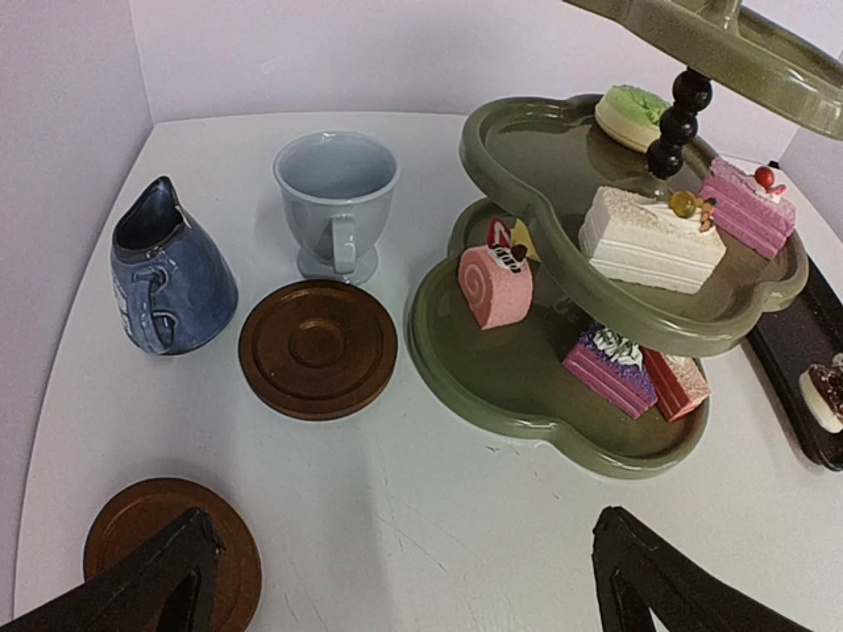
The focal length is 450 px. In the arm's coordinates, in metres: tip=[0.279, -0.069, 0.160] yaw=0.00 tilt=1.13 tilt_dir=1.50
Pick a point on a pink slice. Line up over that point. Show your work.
Pink slice: at (746, 204)
Going straight down, the gripper lands at: (370, 583)
Offset right in the image ≈ 0.209 m
Offset up in the image ≈ 0.168 m
Image right, in the arm's axes = (cos(yaw), sin(yaw)) = (cos(0.00), sin(0.00)) = (1.000, 0.000)
Image up, in the arm's axes = (-sin(yaw), cos(yaw)) = (0.000, 1.000)
Move = offset right · image right + offset up · image up = 0.209 · (1.000, 0.000) + 0.168 · (0.000, 1.000) = (0.209, 0.168) m
New position = tip + move = (0.279, -0.069) + (0.209, 0.168) = (0.488, 0.099) m
Distance to move = √(0.209² + 0.168²) = 0.268 m
Lined up to begin with (within 0.02 m)? 0.268 ≥ 0.02, so no
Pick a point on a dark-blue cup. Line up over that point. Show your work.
Dark-blue cup: at (165, 271)
Going straight down, the gripper lands at: (370, 583)
Offset right in the image ≈ -0.138 m
Offset up in the image ≈ 0.155 m
Image right, in the arm's axes = (cos(yaw), sin(yaw)) = (cos(0.00), sin(0.00)) = (1.000, 0.000)
Image up, in the arm's axes = (-sin(yaw), cos(yaw)) = (0.000, 1.000)
Move = offset right · image right + offset up · image up = -0.138 · (1.000, 0.000) + 0.155 · (0.000, 1.000) = (-0.138, 0.155) m
New position = tip + move = (0.279, -0.069) + (-0.138, 0.155) = (0.141, 0.086) m
Distance to move = √((-0.138)² + 0.155²) = 0.208 m
Lined up to begin with (within 0.02 m)? 0.208 ≥ 0.02, so no
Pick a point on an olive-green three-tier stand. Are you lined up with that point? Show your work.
Olive-green three-tier stand: at (567, 395)
Going straight down, the gripper lands at: (370, 583)
Offset right in the image ≈ 0.133 m
Offset up in the image ≈ 0.123 m
Image right, in the arm's axes = (cos(yaw), sin(yaw)) = (cos(0.00), sin(0.00)) = (1.000, 0.000)
Image up, in the arm's axes = (-sin(yaw), cos(yaw)) = (0.000, 1.000)
Move = offset right · image right + offset up · image up = 0.133 · (1.000, 0.000) + 0.123 · (0.000, 1.000) = (0.133, 0.123) m
New position = tip + move = (0.279, -0.069) + (0.133, 0.123) = (0.412, 0.054) m
Distance to move = √(0.133² + 0.123²) = 0.181 m
Lined up (within 0.02 m)? 0.181 ≥ 0.02, so no
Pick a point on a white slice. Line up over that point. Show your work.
White slice: at (652, 238)
Going straight down, the gripper lands at: (370, 583)
Offset right in the image ≈ 0.109 m
Offset up in the image ≈ 0.117 m
Image right, in the arm's axes = (cos(yaw), sin(yaw)) = (cos(0.00), sin(0.00)) = (1.000, 0.000)
Image up, in the arm's axes = (-sin(yaw), cos(yaw)) = (0.000, 1.000)
Move = offset right · image right + offset up · image up = 0.109 · (1.000, 0.000) + 0.117 · (0.000, 1.000) = (0.109, 0.117) m
New position = tip + move = (0.279, -0.069) + (0.109, 0.117) = (0.388, 0.048) m
Distance to move = √(0.109² + 0.117²) = 0.160 m
Lined up to begin with (within 0.02 m)? 0.160 ≥ 0.02, so no
